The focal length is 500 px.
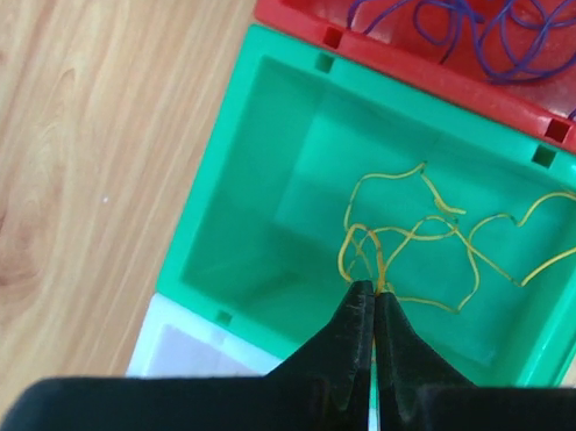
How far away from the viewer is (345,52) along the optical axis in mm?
190

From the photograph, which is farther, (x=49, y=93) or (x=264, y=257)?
(x=49, y=93)

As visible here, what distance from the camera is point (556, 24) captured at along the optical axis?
0.22 metres

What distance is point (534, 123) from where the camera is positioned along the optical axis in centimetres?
16.5

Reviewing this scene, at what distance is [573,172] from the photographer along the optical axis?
16.1 centimetres

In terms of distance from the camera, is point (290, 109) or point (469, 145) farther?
point (290, 109)

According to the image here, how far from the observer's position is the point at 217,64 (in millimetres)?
299

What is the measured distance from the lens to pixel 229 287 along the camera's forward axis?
23.3cm

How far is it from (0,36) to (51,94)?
5.1cm

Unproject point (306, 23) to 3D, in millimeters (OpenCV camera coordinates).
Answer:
(8, -73, 195)

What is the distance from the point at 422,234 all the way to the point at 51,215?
23.8cm

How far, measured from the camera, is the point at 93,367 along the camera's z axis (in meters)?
0.35

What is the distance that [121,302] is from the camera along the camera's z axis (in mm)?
336

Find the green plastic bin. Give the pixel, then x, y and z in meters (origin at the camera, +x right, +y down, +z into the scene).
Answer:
(248, 196), at (-0.017, -0.009, 0.245)

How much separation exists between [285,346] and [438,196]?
0.359 feet

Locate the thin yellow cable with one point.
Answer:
[417, 229]

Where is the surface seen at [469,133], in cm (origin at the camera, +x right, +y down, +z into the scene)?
(6.6, -3.0, 17.5)

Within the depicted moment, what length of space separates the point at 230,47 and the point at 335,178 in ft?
0.31

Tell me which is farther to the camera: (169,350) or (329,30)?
(169,350)
